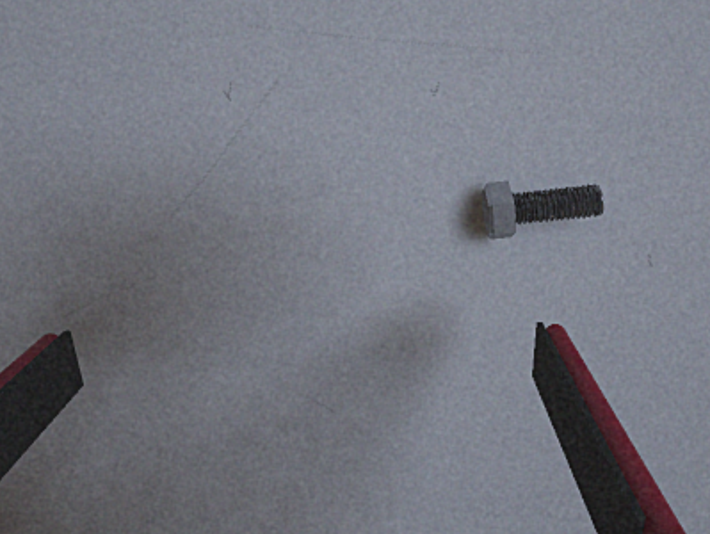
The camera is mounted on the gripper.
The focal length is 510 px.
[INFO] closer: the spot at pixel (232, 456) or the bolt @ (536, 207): the bolt @ (536, 207)
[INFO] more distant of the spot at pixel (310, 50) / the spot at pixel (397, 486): the spot at pixel (397, 486)
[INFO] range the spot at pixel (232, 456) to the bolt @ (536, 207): 116 millimeters
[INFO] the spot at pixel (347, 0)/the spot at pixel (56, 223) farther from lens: the spot at pixel (56, 223)
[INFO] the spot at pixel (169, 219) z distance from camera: 134 millimeters
